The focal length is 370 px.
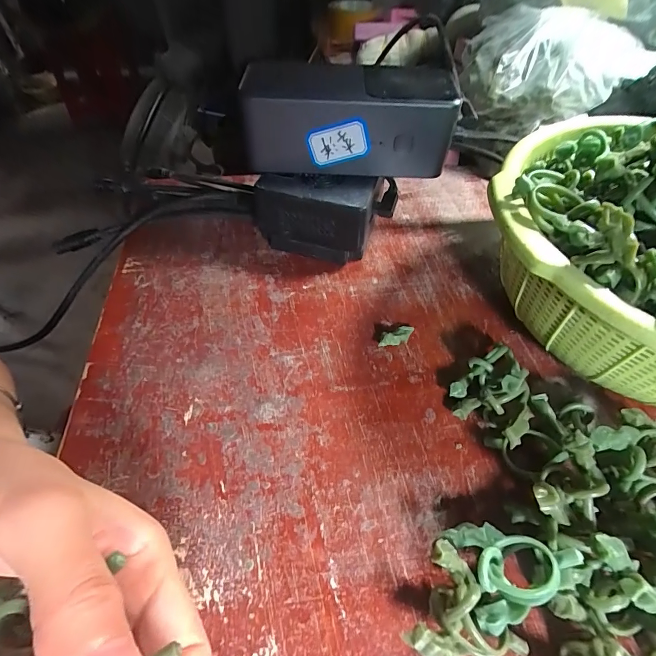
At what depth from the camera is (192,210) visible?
0.299 m

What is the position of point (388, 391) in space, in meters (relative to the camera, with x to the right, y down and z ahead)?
(0.034, 0.036, 0.210)

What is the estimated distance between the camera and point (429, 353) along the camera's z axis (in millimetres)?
225

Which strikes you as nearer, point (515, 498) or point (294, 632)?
point (294, 632)

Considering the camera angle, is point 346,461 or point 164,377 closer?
point 346,461

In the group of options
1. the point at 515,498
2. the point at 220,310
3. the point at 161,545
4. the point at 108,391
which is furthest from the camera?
the point at 220,310

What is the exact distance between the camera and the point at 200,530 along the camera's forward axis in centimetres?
16.6

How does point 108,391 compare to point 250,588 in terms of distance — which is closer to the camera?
point 250,588

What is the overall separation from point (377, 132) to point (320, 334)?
12.7 cm

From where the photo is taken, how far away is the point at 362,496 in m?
0.176

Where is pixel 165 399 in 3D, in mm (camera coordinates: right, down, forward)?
(-89, 39, 204)

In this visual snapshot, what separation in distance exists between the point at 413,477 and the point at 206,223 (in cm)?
23.5

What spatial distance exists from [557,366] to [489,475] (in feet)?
0.278

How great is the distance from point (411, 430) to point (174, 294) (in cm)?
17.4

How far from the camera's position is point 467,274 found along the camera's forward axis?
271 mm

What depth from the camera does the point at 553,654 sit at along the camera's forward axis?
14.3cm

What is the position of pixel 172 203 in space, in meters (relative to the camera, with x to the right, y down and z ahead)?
(-0.126, -0.101, 0.301)

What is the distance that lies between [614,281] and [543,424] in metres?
0.076

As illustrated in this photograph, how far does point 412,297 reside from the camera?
0.253 m

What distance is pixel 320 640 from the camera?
0.144 metres

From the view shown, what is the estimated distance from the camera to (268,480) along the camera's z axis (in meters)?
0.179

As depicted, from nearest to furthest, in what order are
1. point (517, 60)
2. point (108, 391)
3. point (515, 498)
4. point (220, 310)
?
point (515, 498)
point (108, 391)
point (220, 310)
point (517, 60)

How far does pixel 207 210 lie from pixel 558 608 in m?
0.314
